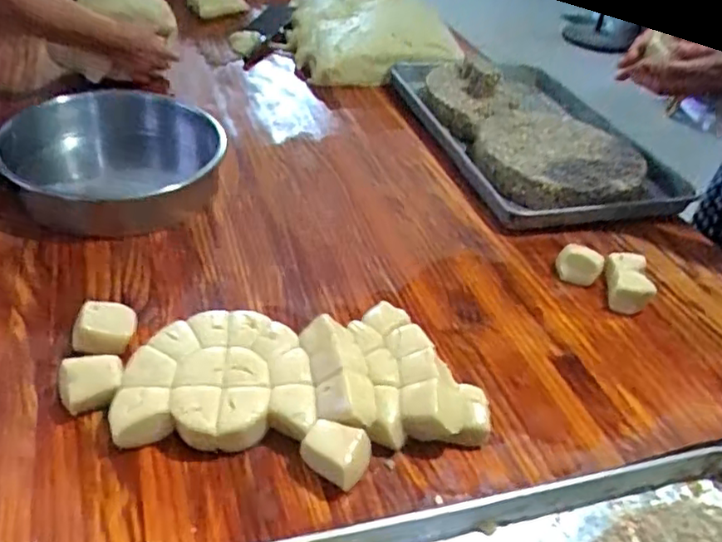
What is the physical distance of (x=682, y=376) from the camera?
82.6 centimetres

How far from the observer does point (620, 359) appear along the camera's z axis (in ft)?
2.745

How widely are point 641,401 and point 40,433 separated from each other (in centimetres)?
69.6

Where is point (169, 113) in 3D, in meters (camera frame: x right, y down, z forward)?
(-0.319, -0.263, 1.036)

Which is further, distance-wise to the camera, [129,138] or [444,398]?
[129,138]

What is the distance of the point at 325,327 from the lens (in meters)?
0.706

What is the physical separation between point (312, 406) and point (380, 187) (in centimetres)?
50.3

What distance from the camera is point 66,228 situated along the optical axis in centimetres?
87.4

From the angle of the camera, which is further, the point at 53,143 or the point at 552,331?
the point at 53,143

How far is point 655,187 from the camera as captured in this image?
45.96 inches

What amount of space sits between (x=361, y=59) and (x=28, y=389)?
1048 millimetres

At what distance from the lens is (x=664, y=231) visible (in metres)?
1.165

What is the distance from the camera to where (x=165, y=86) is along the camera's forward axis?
3.962ft

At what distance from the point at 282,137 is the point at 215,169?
274mm

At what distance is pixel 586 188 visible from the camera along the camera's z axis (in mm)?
1065

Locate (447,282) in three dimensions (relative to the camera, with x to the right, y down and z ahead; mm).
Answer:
(124, 16, 894)

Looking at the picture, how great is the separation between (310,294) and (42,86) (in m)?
0.695

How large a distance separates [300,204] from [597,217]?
1.652ft

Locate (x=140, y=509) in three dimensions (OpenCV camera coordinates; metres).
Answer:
(-0.207, 0.224, 0.583)

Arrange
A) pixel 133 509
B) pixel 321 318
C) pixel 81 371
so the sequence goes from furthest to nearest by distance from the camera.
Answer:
pixel 321 318 → pixel 81 371 → pixel 133 509

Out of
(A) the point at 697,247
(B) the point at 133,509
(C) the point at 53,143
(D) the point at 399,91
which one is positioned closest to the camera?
(B) the point at 133,509

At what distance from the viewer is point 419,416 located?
65.3 cm

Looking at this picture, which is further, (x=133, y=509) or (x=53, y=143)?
(x=53, y=143)
